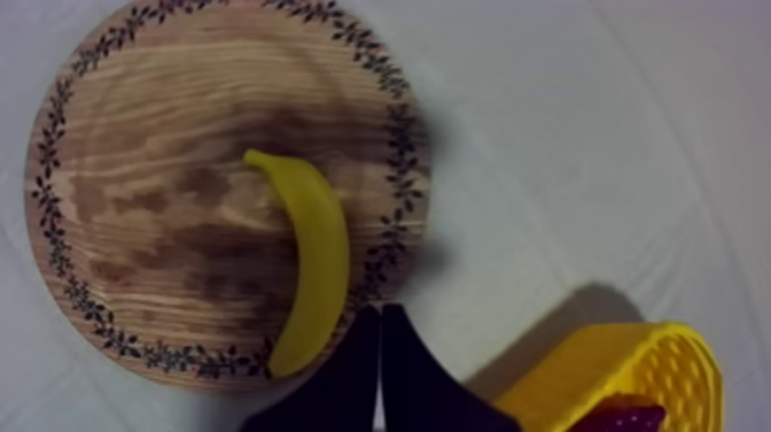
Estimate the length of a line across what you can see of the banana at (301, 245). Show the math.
Physical size ≈ 12.4 cm
Opposite edges: (291, 157), (314, 357)
Size in the image = sqrt((314 - 291)^2 + (357 - 157)^2) = 201 px
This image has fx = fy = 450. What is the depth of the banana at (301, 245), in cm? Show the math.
Depth = focal length * physical size / size in the image = 450 * 12.4 / 201 = 27.8 cm
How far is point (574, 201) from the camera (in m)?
0.342
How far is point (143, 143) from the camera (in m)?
0.272
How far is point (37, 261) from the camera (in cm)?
24.3
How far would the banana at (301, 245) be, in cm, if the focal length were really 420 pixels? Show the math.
Depth = focal length * physical size / size in the image = 420 * 12.4 / 201 = 25.9 cm
